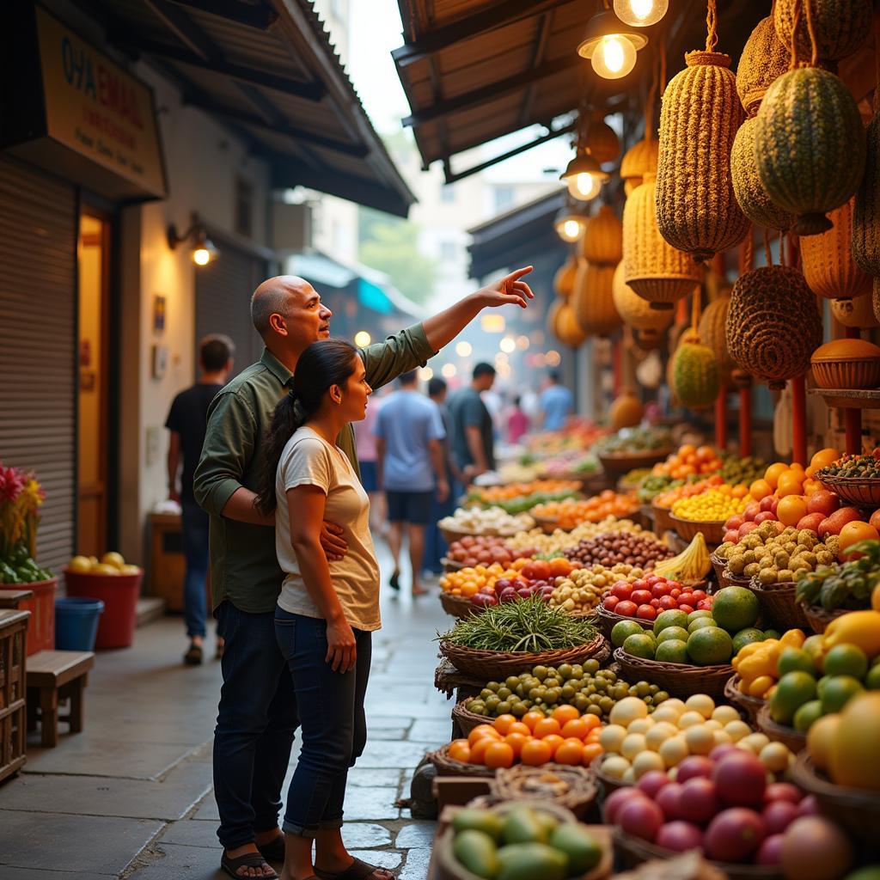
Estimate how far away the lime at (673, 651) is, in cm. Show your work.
Edges: (654, 657), (688, 657)
Real span ≈ 10.8 cm
Span in the image = 688 − 654 = 34 px
Focal length ≈ 1040 px
Depth = focal length × real span ÷ span in the image = 1040 × 10.8 ÷ 34 = 330.4 cm
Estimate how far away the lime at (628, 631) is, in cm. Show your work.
Edges: (612, 643), (641, 625)
Real span ≈ 12.0 cm
Span in the image = √((641 − 612)² + (643 − 625)²) = 34 px
Depth = focal length × real span ÷ span in the image = 1040 × 12.0 ÷ 34 = 367.1 cm
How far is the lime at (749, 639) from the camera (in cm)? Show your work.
Edges: (733, 645), (762, 631)
Real span ≈ 10.2 cm
Span in the image = √((762 − 733)² + (645 − 631)²) = 32 px
Depth = focal length × real span ÷ span in the image = 1040 × 10.2 ÷ 32 = 331.5 cm
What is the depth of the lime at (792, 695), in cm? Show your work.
Edges: (810, 674), (771, 717)
Real span ≈ 13.3 cm
Span in the image = √((810 − 771)² + (717 − 674)²) = 58 px
Depth = focal length × real span ÷ span in the image = 1040 × 13.3 ÷ 58 = 238.5 cm
